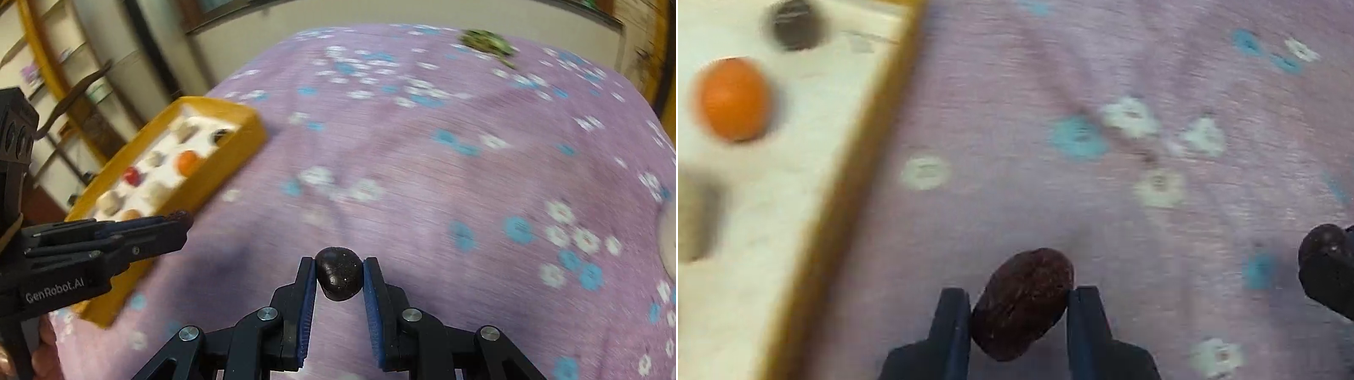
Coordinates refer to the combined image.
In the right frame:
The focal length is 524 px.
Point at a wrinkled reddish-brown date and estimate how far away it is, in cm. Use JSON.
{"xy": [1022, 303], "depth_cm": 11.9}
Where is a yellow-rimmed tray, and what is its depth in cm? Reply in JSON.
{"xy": [864, 127], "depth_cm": 17.8}
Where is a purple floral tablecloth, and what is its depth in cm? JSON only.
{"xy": [1195, 25], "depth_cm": 29.9}
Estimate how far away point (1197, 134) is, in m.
0.25
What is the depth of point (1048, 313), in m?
0.12
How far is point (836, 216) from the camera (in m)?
0.17
